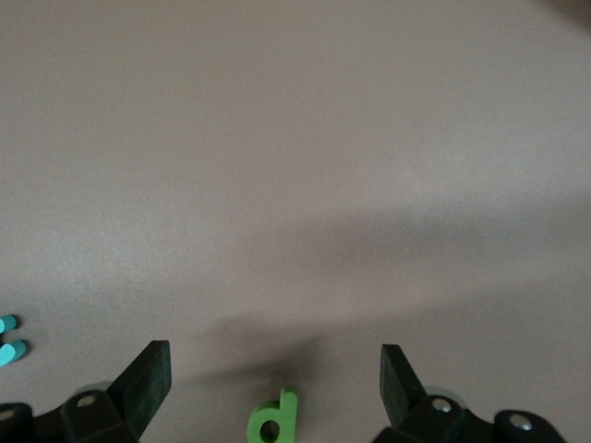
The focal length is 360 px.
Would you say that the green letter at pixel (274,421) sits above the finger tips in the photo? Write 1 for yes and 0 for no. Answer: 0
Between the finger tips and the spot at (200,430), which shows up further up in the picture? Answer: the finger tips
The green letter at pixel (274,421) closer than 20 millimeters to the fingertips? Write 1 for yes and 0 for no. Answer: 0
